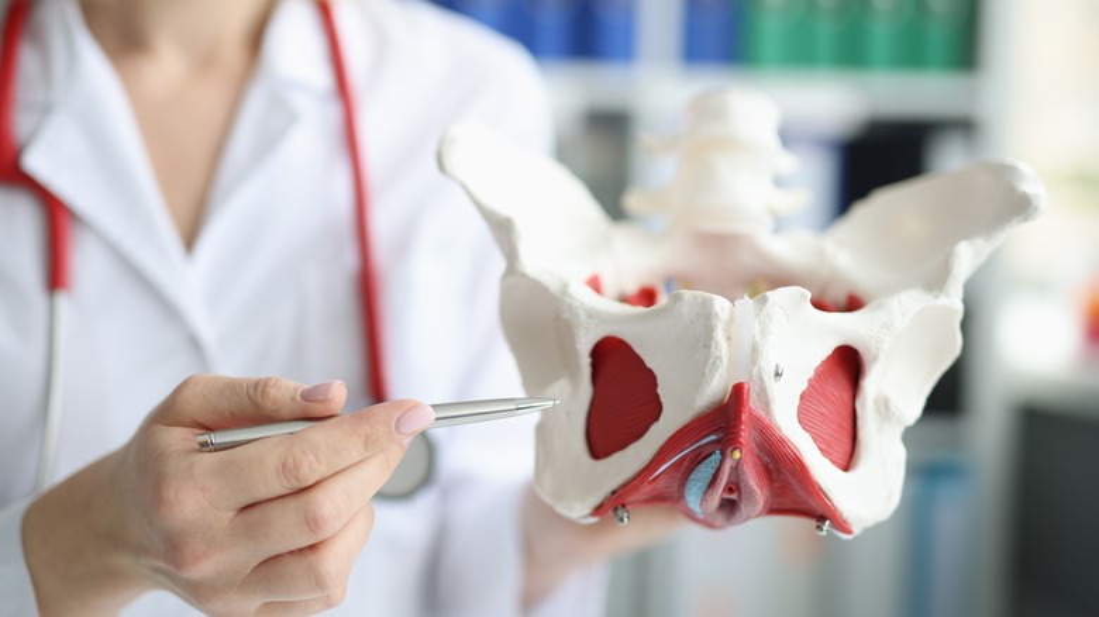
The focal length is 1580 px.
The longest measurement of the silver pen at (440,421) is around 14.1 cm.
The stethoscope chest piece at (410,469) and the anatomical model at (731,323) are 26.0 cm apart.
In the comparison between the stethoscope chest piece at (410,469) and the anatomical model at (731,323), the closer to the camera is the anatomical model.
